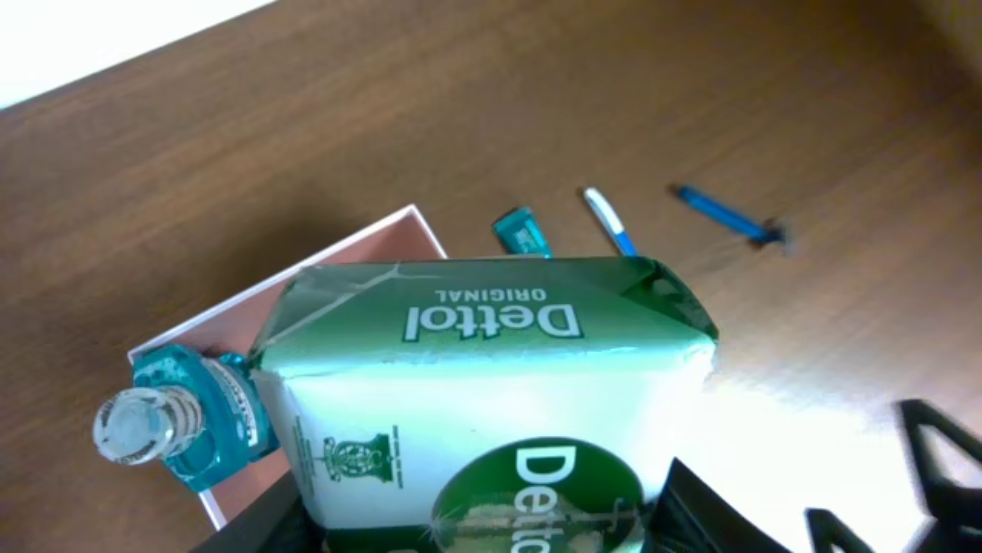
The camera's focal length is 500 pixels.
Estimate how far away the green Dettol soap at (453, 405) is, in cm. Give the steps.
Actual size ≈ 5.2 cm
Edges: (266, 405), (691, 405)
Size in the image = 691 − 266 = 425 px
Distance from the camera = focal length × actual size / size in the image = 500 × 5.2 / 425 = 6.1 cm
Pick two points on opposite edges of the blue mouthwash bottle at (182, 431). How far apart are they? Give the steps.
Actual size ≈ 7.4 cm
Edges: (150, 353), (205, 488)
Size in the image = √((205 − 150)² + (488 − 353)²) = 146 px
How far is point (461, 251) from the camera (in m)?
0.429
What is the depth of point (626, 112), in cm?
48.4
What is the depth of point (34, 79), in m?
0.393
